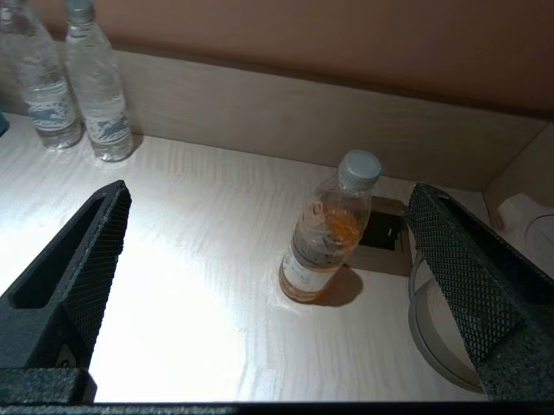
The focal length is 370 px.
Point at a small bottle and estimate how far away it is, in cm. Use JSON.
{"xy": [90, 53], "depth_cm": 44.2}
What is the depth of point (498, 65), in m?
0.45
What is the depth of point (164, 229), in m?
0.52
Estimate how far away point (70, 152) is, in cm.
58.4
